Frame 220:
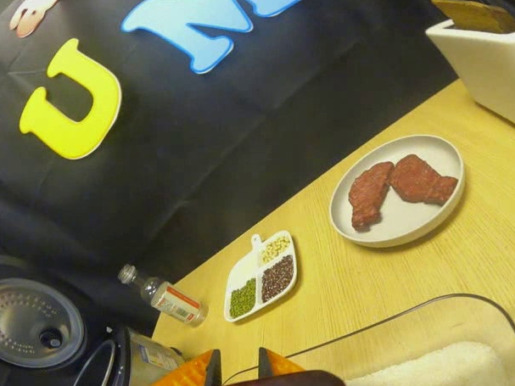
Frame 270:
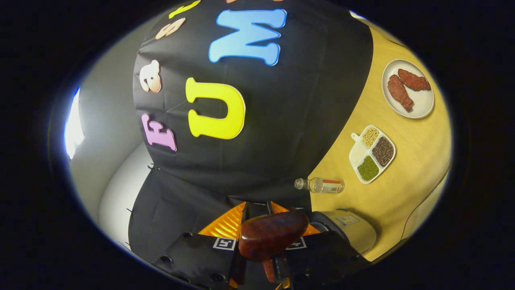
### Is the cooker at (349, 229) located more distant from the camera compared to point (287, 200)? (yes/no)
No

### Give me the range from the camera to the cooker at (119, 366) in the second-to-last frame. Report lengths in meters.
Approximately 0.200 metres

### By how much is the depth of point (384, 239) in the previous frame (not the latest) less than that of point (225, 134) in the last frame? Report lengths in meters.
0.313 metres

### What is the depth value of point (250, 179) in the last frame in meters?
Approximately 0.745 metres

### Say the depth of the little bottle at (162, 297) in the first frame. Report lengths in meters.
Approximately 0.443 metres

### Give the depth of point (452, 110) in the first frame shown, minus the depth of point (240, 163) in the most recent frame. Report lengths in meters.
-0.292 metres

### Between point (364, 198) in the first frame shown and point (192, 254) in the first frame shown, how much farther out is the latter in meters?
Approximately 0.354 metres

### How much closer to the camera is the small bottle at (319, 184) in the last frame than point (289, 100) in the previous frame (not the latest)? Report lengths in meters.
0.166 metres

